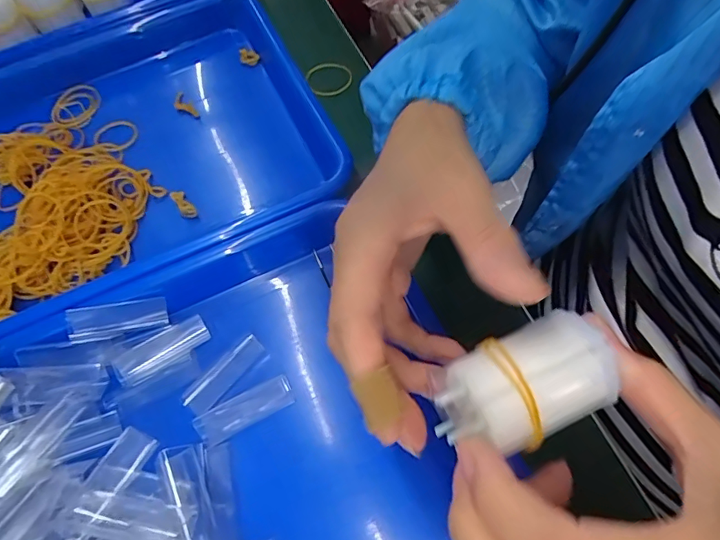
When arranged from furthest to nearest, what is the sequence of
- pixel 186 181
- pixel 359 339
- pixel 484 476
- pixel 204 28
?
1. pixel 204 28
2. pixel 186 181
3. pixel 359 339
4. pixel 484 476

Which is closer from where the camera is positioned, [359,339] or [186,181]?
[359,339]

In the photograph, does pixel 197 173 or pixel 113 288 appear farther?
pixel 197 173

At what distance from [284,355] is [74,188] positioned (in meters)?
0.190

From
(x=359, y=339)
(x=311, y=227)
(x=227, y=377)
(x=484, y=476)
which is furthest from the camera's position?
(x=311, y=227)

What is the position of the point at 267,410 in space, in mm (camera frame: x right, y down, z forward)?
(-53, 80, 279)

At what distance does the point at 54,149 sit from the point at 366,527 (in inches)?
13.70

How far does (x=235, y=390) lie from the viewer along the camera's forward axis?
284 millimetres

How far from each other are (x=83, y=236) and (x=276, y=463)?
8.04 inches

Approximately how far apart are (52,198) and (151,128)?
9.9 cm

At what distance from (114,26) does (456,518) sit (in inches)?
17.66

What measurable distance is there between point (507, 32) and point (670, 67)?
4.32 inches

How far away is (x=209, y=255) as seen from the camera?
30.4cm

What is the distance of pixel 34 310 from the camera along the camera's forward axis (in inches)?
11.64

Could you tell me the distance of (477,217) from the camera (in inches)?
7.55

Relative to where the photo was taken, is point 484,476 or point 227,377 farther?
point 227,377

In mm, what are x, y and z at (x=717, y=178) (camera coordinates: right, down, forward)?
(150, -38, 204)

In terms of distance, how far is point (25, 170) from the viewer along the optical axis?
0.367 metres

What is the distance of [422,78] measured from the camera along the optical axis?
0.255 metres

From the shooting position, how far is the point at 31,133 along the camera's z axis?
38.7 cm

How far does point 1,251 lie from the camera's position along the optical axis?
0.336m

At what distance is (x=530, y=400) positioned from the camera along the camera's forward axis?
0.171 metres

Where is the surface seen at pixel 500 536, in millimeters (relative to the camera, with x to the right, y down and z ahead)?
(41, 78, 142)
